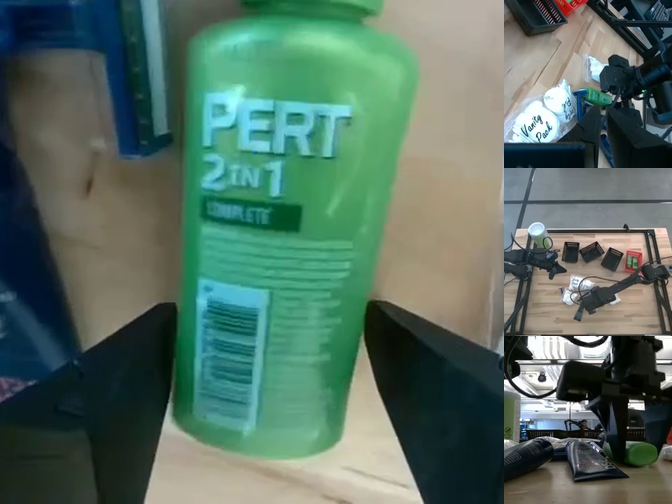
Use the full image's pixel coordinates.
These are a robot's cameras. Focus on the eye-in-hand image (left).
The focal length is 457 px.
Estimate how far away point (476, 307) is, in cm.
10.6
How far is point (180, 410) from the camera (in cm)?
8.8
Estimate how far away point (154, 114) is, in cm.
8.1
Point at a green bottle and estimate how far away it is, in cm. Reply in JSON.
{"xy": [282, 210], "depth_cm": 7.0}
